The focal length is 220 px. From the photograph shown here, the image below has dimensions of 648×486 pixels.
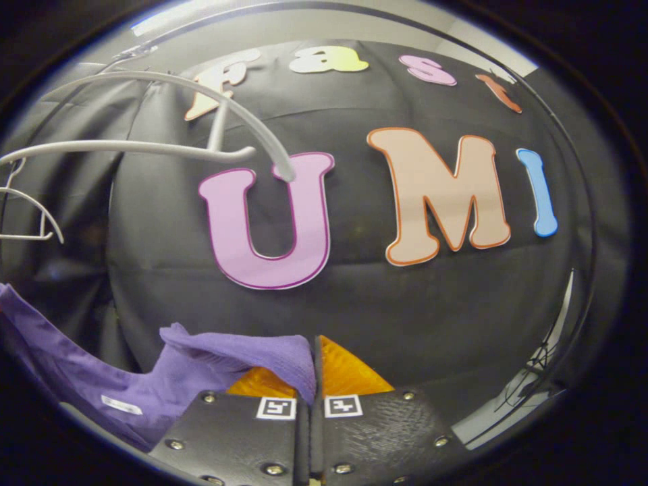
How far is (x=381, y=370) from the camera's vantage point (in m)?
0.35

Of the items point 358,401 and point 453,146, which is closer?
point 358,401

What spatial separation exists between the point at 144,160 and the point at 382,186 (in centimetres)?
62.4

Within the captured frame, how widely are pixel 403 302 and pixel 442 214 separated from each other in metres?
0.20

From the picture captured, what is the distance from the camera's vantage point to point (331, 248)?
15.10 inches

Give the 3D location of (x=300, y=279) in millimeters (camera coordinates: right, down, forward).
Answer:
(-42, 76, 383)

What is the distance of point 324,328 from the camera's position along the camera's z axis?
0.37 meters

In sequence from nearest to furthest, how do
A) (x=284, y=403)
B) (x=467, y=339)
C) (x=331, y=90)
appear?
(x=284, y=403) < (x=467, y=339) < (x=331, y=90)

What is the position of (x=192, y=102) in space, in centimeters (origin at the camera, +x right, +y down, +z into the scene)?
(-39.4, -50.6, 43.2)

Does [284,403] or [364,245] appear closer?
[284,403]

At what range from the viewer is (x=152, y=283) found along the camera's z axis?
14.44 inches

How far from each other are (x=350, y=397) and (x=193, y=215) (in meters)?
0.46

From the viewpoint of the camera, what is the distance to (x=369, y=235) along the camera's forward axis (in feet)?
1.24

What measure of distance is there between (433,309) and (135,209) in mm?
737

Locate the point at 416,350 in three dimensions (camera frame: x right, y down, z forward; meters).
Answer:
(0.191, 0.242, 0.355)

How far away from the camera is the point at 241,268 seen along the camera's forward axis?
392 millimetres

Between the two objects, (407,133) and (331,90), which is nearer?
(407,133)

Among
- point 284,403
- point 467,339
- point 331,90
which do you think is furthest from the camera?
point 331,90

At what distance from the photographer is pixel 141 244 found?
37.8 centimetres

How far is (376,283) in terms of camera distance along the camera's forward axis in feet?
1.23

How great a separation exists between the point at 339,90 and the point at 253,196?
37.5 cm

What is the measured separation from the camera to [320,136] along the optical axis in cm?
39.4

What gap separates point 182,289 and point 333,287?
0.32 m
